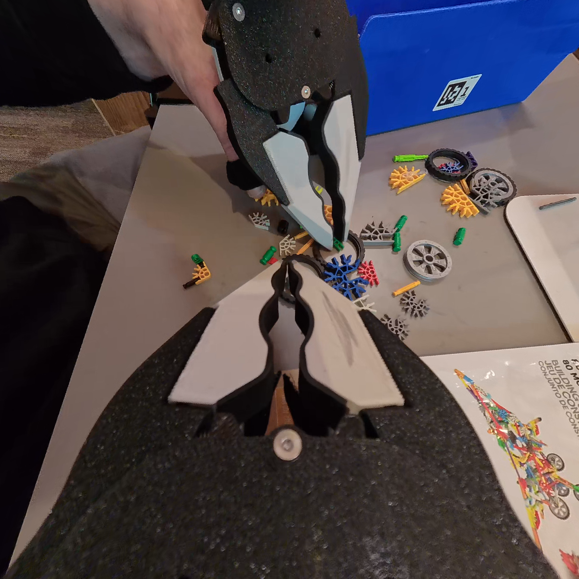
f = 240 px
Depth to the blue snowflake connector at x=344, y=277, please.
about 19.6 centimeters
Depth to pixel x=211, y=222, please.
about 22.4 centimeters
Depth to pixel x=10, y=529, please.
about 17.8 centimeters
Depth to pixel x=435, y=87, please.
about 24.4 centimeters
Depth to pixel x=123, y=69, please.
about 17.3 centimeters
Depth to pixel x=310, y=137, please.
about 17.2 centimeters
